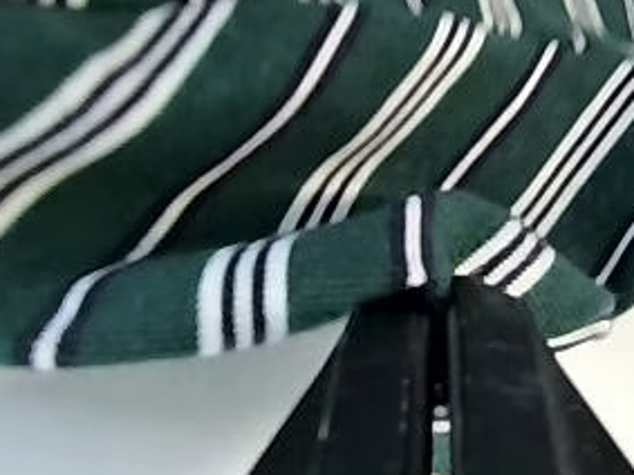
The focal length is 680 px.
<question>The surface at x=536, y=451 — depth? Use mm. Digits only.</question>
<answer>61</answer>
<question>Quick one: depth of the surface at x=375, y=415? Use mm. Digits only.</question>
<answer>68</answer>
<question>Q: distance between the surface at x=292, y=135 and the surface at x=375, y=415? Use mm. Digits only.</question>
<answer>56</answer>
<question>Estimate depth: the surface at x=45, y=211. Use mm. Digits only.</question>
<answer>99</answer>
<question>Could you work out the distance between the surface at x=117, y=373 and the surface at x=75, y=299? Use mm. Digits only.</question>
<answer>11</answer>
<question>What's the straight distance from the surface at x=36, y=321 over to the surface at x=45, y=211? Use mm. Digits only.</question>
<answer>14</answer>
